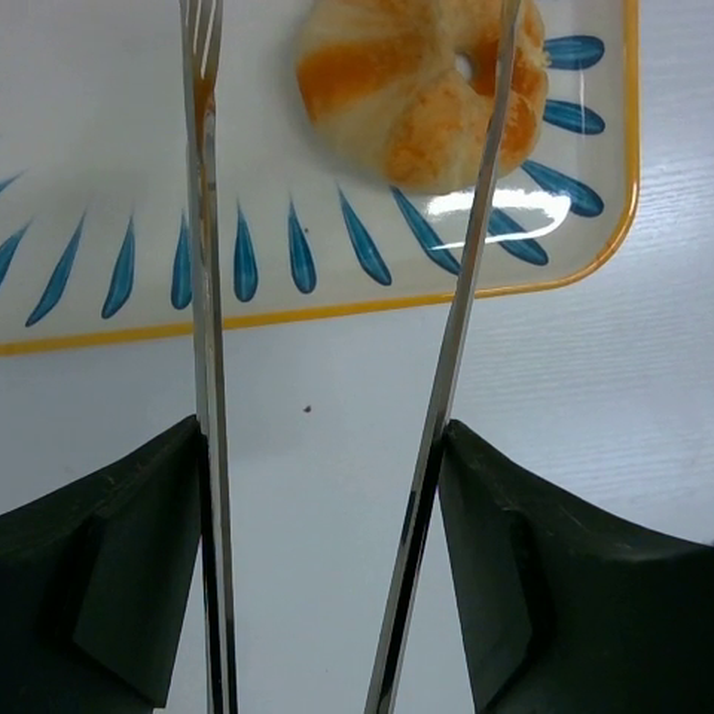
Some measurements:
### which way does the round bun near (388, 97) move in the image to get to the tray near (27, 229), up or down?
down

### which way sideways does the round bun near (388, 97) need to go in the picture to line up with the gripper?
left

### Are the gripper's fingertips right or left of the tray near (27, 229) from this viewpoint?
right

